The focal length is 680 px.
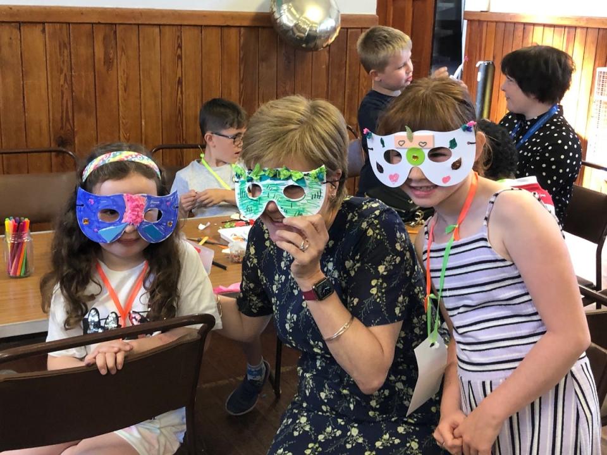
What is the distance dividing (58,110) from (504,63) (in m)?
2.55

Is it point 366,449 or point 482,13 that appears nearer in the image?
point 366,449

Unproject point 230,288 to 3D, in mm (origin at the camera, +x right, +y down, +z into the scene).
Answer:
(-219, 183, 2029)

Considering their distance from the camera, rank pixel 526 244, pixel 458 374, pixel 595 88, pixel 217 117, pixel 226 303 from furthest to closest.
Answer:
1. pixel 595 88
2. pixel 217 117
3. pixel 226 303
4. pixel 458 374
5. pixel 526 244

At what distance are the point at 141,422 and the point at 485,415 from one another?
32.7 inches

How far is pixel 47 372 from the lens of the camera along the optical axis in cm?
132

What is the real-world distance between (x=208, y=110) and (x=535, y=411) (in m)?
2.23

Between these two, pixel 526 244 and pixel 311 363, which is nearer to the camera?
pixel 526 244

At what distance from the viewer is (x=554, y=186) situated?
2.76 m

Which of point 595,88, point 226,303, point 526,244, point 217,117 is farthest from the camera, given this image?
point 595,88

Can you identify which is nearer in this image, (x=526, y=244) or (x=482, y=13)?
(x=526, y=244)

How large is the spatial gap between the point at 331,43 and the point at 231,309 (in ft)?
10.6

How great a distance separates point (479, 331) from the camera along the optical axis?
1421 mm

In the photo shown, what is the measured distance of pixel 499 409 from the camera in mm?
1346

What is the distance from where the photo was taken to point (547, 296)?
129cm

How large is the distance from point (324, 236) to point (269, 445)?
146cm

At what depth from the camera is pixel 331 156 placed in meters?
1.45

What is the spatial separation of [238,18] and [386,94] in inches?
52.2

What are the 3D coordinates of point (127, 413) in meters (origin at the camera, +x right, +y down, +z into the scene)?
(-0.38, 0.40, 1.47)

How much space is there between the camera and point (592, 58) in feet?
18.6

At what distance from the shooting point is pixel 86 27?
3918mm

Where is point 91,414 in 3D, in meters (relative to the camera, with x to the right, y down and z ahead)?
(-0.44, 0.39, 1.42)

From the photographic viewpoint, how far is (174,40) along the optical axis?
4168 mm
